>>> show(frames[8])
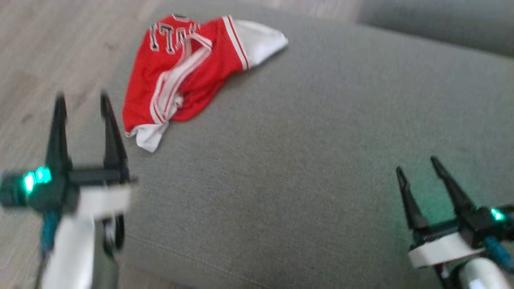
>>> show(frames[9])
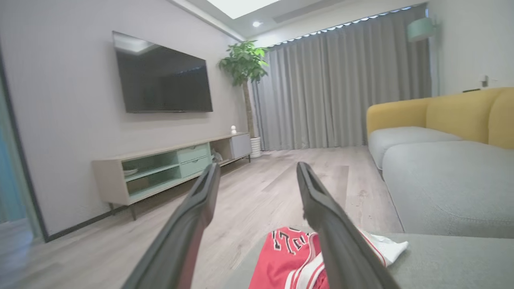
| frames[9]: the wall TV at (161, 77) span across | 0.72 meters |
